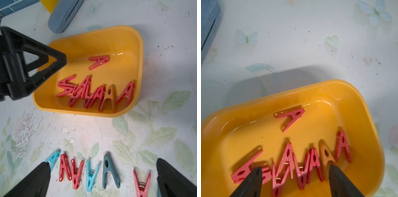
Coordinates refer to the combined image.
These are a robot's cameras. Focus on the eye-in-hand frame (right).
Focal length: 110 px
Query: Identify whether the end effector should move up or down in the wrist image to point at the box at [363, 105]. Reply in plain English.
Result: Up, toward the box at [363, 105].
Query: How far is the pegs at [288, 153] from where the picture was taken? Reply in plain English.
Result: Looks like 19.4 cm.
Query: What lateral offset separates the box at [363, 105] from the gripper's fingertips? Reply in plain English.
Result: Around 10.3 cm right.
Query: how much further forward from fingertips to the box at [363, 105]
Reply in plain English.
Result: About 8.7 cm along the axis.
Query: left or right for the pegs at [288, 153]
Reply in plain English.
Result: I'm going with left.
